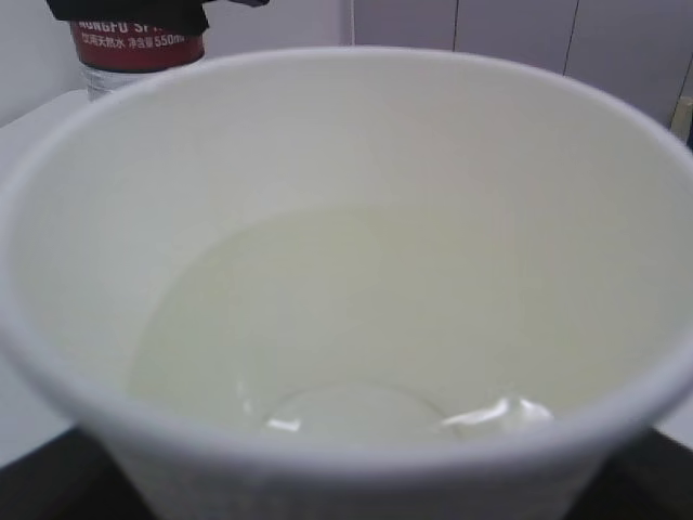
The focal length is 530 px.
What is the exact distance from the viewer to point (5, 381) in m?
0.257

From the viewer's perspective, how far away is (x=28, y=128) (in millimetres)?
527
